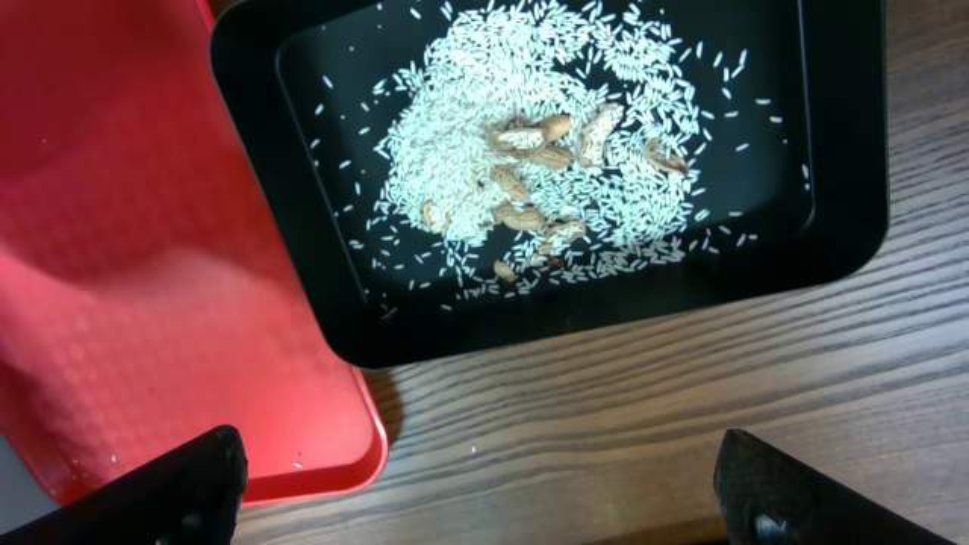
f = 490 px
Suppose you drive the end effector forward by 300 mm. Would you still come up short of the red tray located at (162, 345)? nope
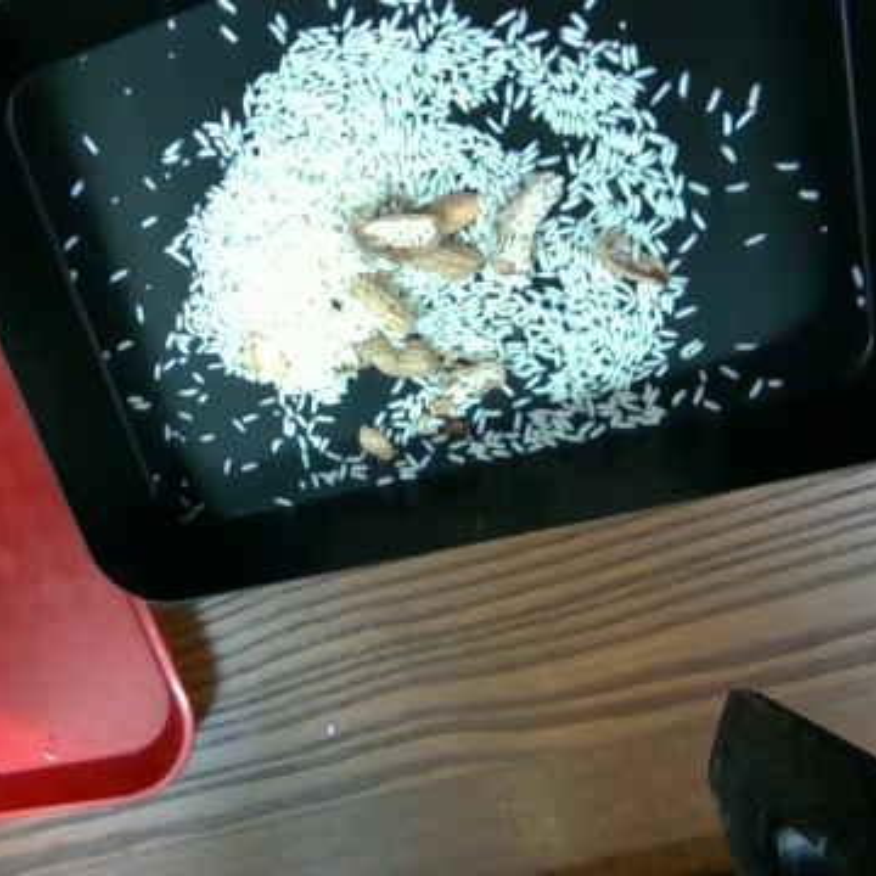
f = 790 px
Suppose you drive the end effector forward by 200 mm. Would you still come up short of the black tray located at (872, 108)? nope
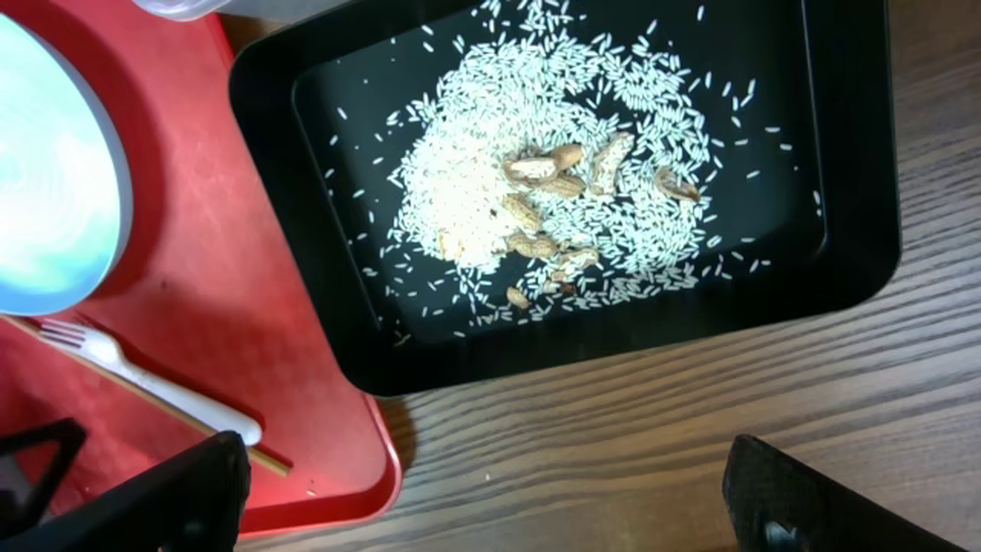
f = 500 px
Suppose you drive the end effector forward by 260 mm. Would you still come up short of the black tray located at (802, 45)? nope
